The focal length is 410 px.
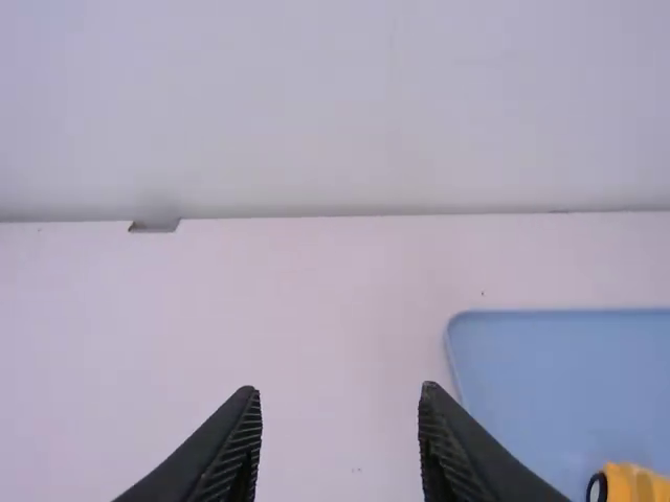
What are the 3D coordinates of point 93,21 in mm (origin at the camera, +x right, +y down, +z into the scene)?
(-265, -256, 443)

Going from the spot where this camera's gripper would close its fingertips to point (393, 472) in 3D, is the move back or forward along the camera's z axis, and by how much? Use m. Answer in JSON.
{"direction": "forward", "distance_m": 0.208}

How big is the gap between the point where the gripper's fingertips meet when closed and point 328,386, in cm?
27.8

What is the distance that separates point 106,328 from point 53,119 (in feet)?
0.948

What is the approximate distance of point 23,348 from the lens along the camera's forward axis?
15.54 inches

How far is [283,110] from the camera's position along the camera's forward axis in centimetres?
50.5

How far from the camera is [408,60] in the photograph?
47.0 centimetres

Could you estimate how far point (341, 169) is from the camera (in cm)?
55.5

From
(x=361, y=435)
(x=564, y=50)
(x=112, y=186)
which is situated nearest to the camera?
(x=361, y=435)

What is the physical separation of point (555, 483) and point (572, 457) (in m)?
0.028

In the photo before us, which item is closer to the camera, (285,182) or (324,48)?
(324,48)

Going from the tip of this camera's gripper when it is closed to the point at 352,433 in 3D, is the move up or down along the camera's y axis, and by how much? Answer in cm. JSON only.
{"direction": "down", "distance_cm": 10.7}

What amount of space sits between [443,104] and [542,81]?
0.388 feet

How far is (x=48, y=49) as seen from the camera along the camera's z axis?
46.0cm

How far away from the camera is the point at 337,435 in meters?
0.326

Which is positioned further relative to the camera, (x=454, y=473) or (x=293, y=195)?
(x=293, y=195)

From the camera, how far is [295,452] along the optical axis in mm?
315

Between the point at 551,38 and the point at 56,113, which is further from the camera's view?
the point at 56,113

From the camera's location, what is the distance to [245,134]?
523 mm

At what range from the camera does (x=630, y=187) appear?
574 millimetres

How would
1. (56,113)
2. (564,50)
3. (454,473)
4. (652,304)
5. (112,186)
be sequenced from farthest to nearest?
(112,186) > (56,113) > (564,50) > (652,304) > (454,473)

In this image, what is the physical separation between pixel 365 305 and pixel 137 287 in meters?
0.259

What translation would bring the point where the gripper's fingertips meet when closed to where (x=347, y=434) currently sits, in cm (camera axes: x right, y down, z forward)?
(0.8, 10.8, 23.2)

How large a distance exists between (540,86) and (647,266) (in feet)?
0.824

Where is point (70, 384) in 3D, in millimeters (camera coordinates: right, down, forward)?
(-237, 115, 363)

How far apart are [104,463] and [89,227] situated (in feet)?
1.178

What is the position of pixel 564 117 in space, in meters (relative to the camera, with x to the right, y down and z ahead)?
(0.287, -0.174, 0.512)
